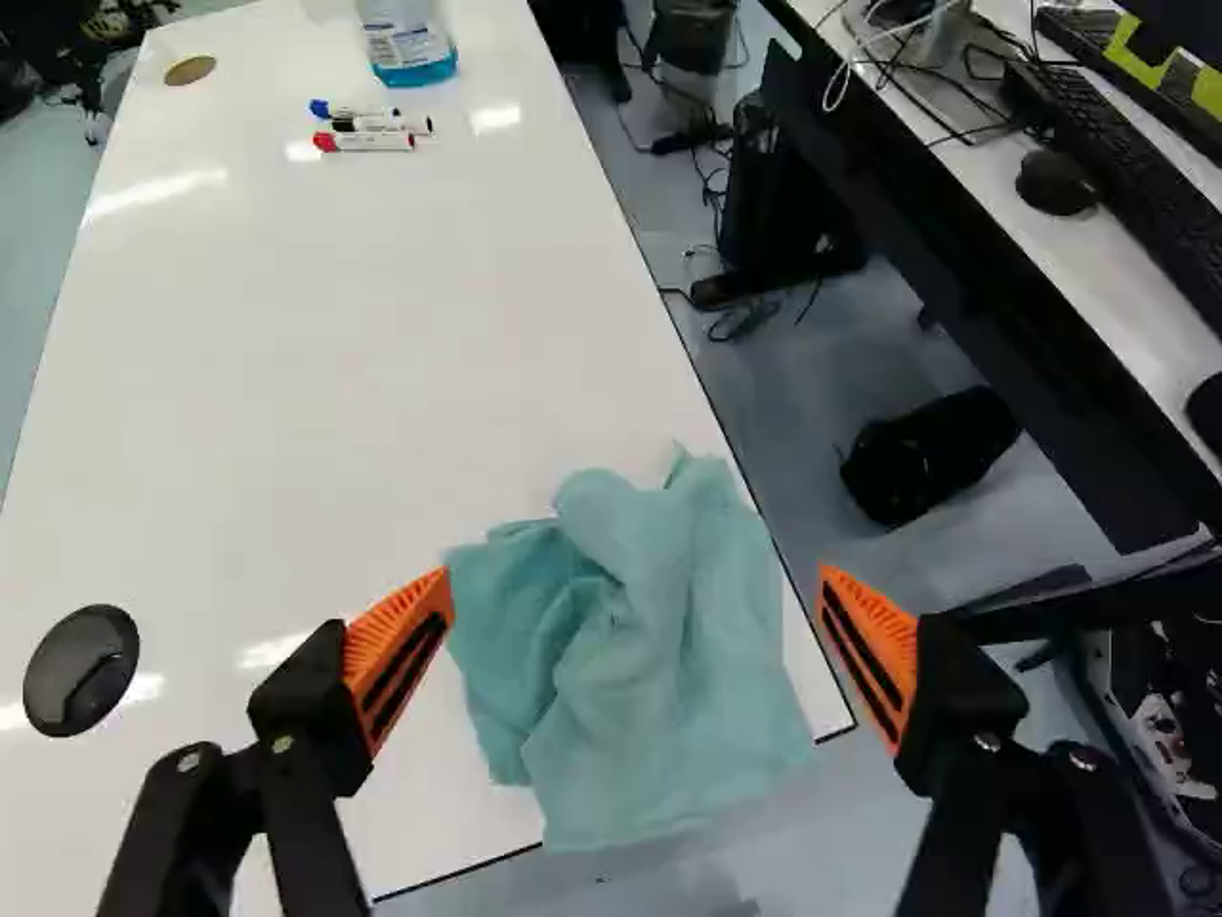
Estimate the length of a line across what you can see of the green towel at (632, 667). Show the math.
True size ≈ 20.1 cm
Edge pixels: (571, 477), (684, 824)
Apparent size = √((684 − 571)² + (824 − 477)²) = 365 px
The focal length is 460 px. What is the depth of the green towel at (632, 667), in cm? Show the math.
Depth = focal length × true size ÷ apparent size = 460 × 20.1 ÷ 365 = 25.3 cm
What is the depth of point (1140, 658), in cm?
86.8
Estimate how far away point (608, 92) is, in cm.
189.4
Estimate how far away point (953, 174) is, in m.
0.506
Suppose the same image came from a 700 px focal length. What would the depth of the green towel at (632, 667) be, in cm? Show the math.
Depth = focal length × true size ÷ apparent size = 700 × 20.1 ÷ 365 = 38.5 cm
